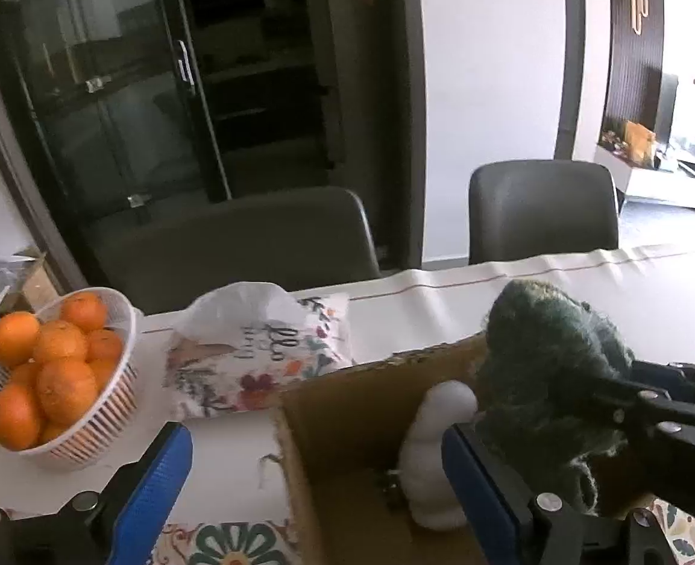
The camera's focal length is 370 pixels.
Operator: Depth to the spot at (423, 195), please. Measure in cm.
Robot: approx. 138 centimetres
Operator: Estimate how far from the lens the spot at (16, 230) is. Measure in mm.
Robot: approx. 1063 millimetres
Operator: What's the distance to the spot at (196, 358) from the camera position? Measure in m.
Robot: approx. 0.34 metres
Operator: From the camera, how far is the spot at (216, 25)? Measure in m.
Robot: approx. 1.12 metres
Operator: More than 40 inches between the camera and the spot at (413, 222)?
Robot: yes
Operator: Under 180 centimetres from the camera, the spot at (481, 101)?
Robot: yes
